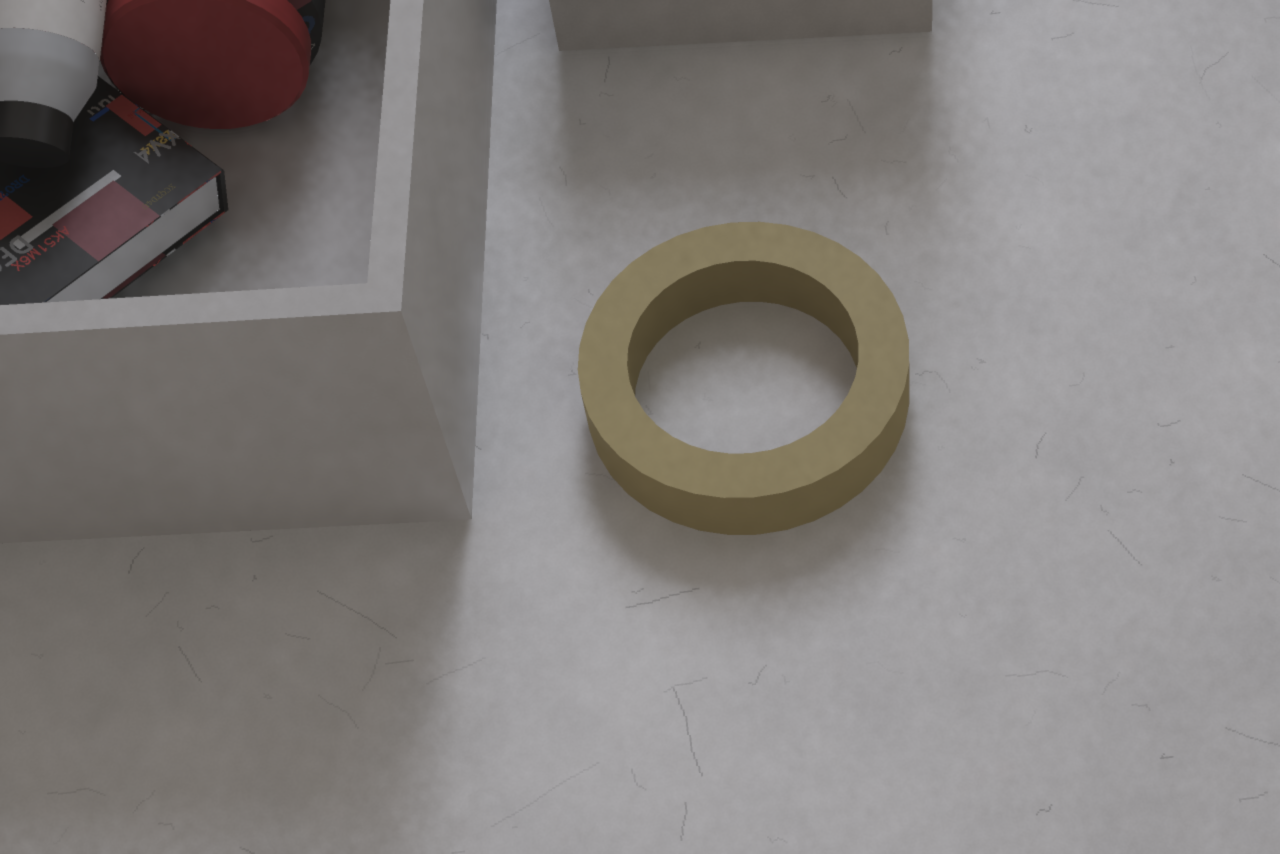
Of pixel (57, 343) and pixel (900, 97), which one is farther from the camera?

Pixel (900, 97) is the more distant one.

Estimate the true distance between pixel (57, 343) and pixel (7, 223). Use mm. A rough figure will do.

roughly 132 millimetres

Find the distance between pixel (340, 478) and the camera. Use mm. A rough figure will do.

About 713 millimetres from the camera.

Estimate the distance that separates pixel (900, 97) and pixel (1038, 11). Use mm. A rough figure will do.

It's about 65 millimetres.

Camera distance of pixel (761, 121) in mm? A rough figure will do.

Around 812 millimetres.

Length of the straight line joining pixel (761, 121) and pixel (233, 47) in mm? A rough figure will do.

Around 191 millimetres, point to point.

is pixel (233, 47) further away than 500 millimetres from cam
(Y/N)

Y

